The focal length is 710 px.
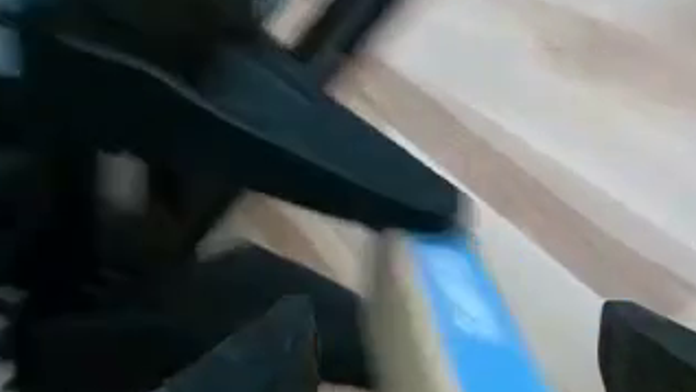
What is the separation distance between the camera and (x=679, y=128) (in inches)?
13.78

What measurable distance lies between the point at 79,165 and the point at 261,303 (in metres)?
0.048

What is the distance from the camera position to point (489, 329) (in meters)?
0.093

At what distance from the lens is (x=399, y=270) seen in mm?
114

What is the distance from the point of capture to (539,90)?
433mm

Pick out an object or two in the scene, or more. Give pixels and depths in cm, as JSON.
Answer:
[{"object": "blue label", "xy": [480, 382], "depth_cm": 8.3}]

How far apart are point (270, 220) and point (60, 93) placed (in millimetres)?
441

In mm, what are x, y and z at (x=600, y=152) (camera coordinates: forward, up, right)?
(377, 24, 138)

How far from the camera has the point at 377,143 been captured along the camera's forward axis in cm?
13.2

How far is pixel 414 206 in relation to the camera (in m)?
0.118

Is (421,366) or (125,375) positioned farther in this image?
(125,375)

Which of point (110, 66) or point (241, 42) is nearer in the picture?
point (110, 66)

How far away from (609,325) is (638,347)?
0.012 metres

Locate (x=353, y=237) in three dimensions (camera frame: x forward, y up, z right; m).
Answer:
(0.487, -0.029, 0.005)

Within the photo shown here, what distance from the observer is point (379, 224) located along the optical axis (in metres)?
0.120

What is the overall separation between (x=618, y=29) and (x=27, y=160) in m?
0.356

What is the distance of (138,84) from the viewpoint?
128 mm

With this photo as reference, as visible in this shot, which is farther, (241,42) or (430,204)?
(241,42)
